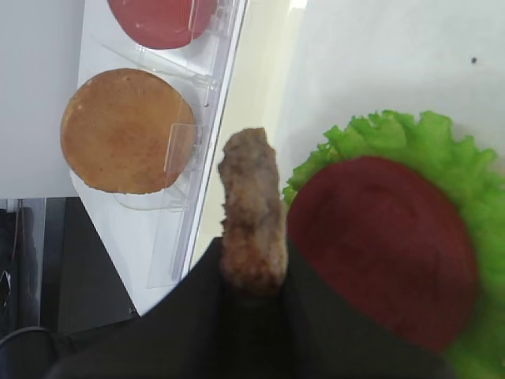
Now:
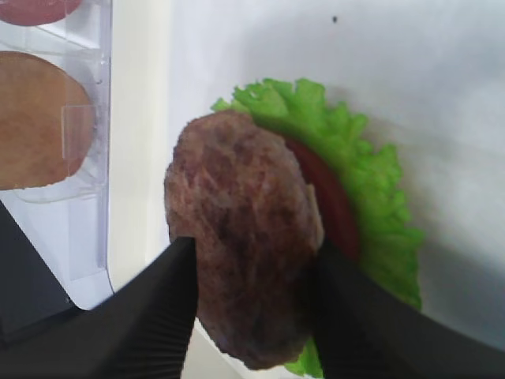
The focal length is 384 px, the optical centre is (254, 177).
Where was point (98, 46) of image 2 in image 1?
[210, 73]
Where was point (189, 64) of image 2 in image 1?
[298, 94]
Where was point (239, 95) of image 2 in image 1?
[356, 124]
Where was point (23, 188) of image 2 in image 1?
[125, 193]
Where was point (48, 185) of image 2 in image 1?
[146, 193]
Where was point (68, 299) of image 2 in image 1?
[131, 309]
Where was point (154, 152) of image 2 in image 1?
hidden
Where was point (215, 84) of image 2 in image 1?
[321, 115]
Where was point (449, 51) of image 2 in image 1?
out of view
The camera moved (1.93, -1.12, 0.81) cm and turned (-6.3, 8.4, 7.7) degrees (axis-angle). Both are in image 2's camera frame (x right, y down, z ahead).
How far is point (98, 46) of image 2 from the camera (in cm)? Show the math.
Same point in image 1: (210, 73)
Lens distortion: small
With the camera's turn undone = (210, 73) rotated by (6.3, -8.4, -7.7) degrees = (131, 33)
Parallax in x = 131 - 98 = 33 px
Pixels from centre = 131 - 254 = -123 px
Depth = (focal length × move right - pixels from centre × move ahead) / parallax = (384 × 1.93 - (-123) × 0.81) / 33 = (741.12 - (-99.63)) / 33 = 840.75 / 33 = 25.5 cm
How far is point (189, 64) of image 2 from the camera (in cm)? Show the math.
Same point in image 1: (298, 94)
Lens distortion: small
With the camera's turn undone = (298, 94) rotated by (6.3, -8.4, -7.7) degrees = (227, 47)
Parallax in x = 227 - 189 = 38 px
Pixels from centre = 227 - 254 = -27 px
Depth = (focal length × move right - pixels from centre × move ahead) / parallax = (384 × 1.93 - (-27) × 0.81) / 38 = (741.12 - (-21.87)) / 38 = 762.99 / 38 = 20.1 cm
